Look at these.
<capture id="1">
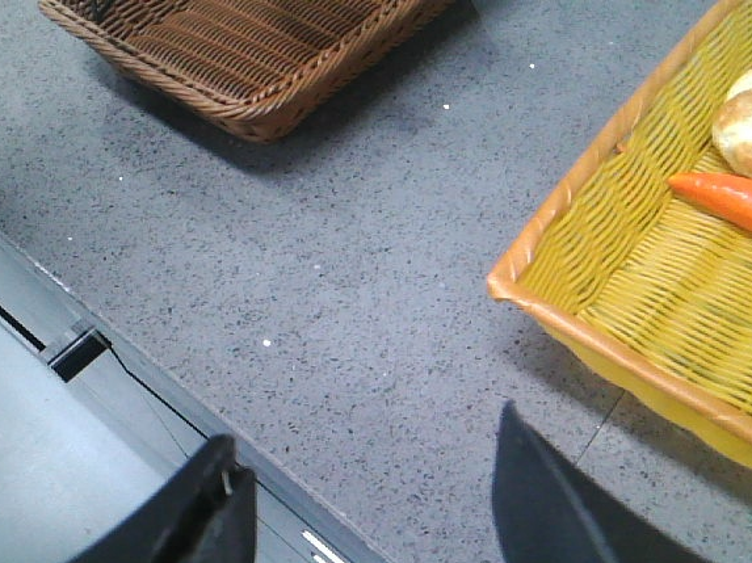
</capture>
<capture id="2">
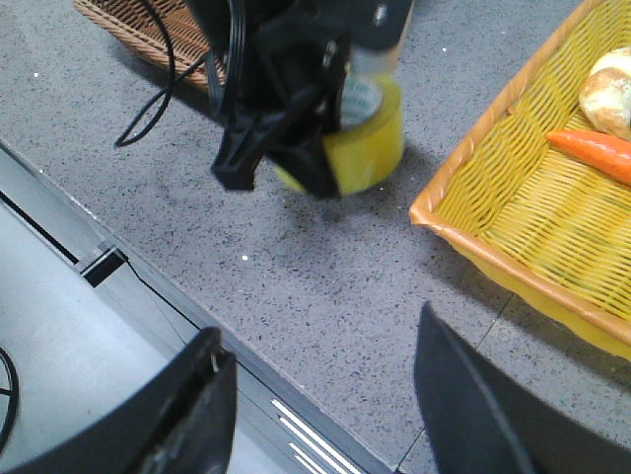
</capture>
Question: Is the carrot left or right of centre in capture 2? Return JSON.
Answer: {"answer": "right"}

